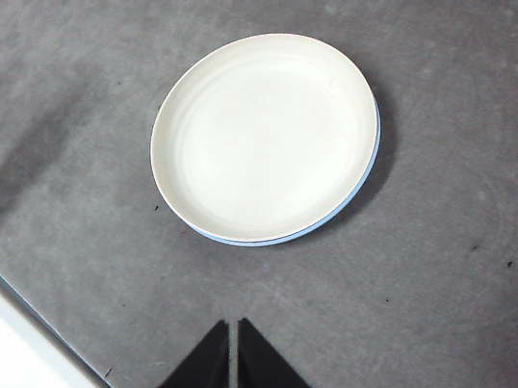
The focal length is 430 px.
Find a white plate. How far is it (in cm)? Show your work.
Position in the image: (264, 133)
Opposite edges: (174, 212), (356, 66)
Size in the image = sqrt((356 - 174)**2 + (212 - 66)**2) = 233 px
Real size ~ 20.0 cm
Distance = focal length * real size / size in the image = 430 * 20.0 / 233 = 36.9 cm
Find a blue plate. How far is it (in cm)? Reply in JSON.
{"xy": [357, 183], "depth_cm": 34.2}
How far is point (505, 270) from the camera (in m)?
0.31
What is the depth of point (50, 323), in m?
0.42
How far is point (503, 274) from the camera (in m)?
0.30
